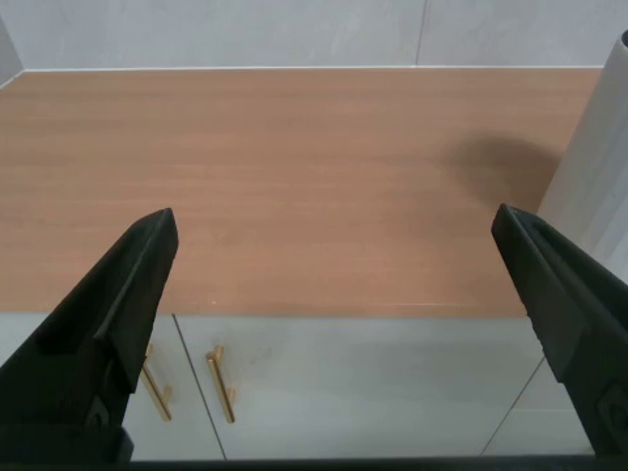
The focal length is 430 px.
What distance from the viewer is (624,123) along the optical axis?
343 millimetres

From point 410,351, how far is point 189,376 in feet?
0.850

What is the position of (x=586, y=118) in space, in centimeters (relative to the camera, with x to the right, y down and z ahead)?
(24.9, -10.7, 38.6)

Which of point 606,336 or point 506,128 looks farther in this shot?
point 506,128

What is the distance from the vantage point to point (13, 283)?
0.420 m

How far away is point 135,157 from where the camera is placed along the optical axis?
23.43 inches

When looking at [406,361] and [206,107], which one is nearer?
[406,361]

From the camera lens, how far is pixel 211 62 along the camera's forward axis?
2.765 ft

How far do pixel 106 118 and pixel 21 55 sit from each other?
330mm

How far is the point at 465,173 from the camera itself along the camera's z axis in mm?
570

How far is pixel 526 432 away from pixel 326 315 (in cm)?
47.8

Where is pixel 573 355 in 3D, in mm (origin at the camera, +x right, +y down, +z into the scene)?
(55, 25, 89)

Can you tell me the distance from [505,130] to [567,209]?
28.6 cm

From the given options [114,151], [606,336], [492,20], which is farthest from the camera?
[492,20]

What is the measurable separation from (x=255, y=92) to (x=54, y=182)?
1.216ft

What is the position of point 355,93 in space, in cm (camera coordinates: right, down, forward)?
(7.4, -25.5, 75.8)

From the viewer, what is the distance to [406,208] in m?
0.512

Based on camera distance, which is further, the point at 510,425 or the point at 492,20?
the point at 492,20

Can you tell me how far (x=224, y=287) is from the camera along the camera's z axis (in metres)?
0.417

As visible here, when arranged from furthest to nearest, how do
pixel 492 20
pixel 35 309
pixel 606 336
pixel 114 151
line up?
pixel 492 20 → pixel 114 151 → pixel 35 309 → pixel 606 336

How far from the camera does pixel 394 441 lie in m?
0.677

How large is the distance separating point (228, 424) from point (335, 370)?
227 millimetres

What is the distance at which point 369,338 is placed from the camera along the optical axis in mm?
438
